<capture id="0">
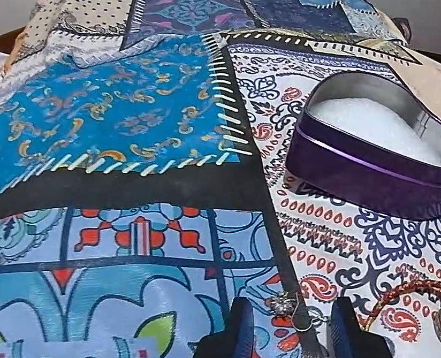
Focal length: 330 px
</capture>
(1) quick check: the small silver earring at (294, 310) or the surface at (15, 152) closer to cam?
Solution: small silver earring at (294, 310)
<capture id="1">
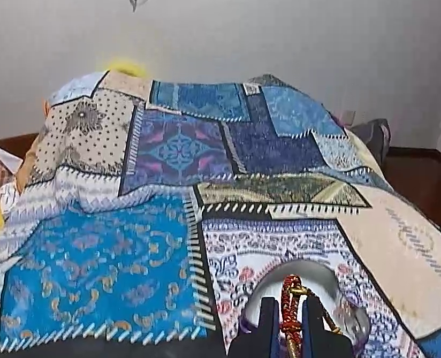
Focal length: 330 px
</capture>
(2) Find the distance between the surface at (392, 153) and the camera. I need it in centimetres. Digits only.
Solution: 198.1
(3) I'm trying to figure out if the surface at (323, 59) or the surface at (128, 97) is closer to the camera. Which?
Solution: surface at (128, 97)
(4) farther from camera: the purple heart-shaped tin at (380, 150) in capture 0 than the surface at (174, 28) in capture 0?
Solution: no
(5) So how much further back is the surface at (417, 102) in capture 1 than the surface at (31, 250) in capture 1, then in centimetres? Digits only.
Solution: 147.9
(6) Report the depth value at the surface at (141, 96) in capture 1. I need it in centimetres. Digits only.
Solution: 77.7
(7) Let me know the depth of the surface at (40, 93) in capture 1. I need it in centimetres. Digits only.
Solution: 136.4
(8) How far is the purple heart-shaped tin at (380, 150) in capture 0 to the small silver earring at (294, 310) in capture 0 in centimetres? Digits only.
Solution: 7.8
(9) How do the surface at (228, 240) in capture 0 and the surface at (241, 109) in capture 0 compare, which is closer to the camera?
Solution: surface at (228, 240) in capture 0
